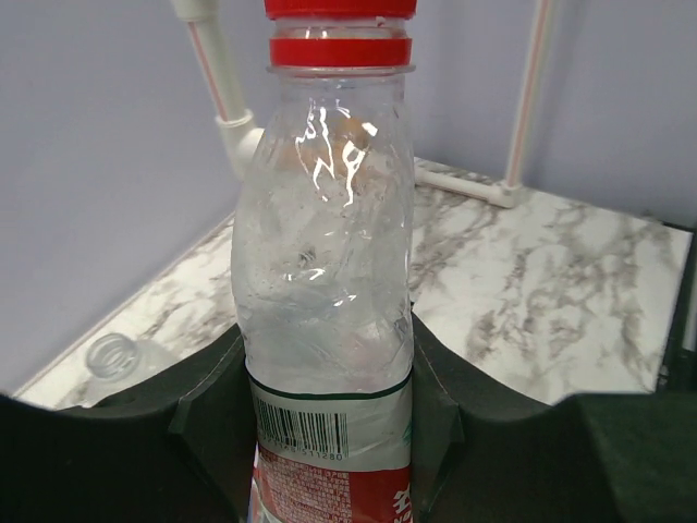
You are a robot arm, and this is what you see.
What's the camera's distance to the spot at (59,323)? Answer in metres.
0.621 metres

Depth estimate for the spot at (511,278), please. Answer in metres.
0.644 metres

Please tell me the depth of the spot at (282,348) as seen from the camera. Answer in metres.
0.099 metres

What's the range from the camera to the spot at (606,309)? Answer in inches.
23.2 inches

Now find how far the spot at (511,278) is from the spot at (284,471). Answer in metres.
0.595 metres

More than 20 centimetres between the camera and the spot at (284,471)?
No

